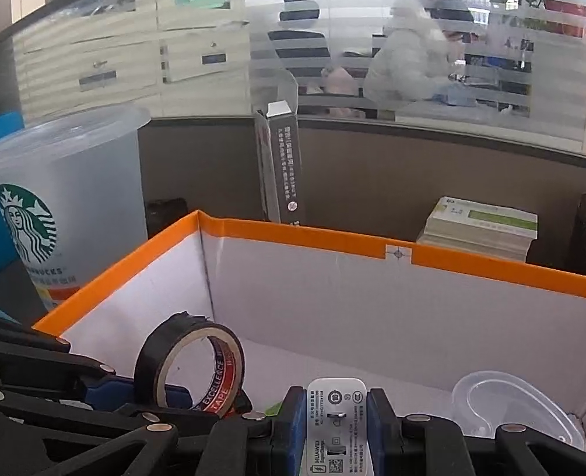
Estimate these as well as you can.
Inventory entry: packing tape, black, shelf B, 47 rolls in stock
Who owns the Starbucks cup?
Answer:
The photo can't tell.
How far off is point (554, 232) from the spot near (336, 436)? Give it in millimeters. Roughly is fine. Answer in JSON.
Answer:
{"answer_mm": 321}
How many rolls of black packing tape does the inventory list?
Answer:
47 rolls
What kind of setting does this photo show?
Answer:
It looks like an indoor workspace, with an open box in front of a partition that has see-through panels at the top.
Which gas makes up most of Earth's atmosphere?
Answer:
Nitrogen
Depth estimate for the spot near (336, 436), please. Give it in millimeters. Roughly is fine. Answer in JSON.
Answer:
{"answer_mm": 124}
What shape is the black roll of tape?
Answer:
It is a ring with a round hole through the middle.
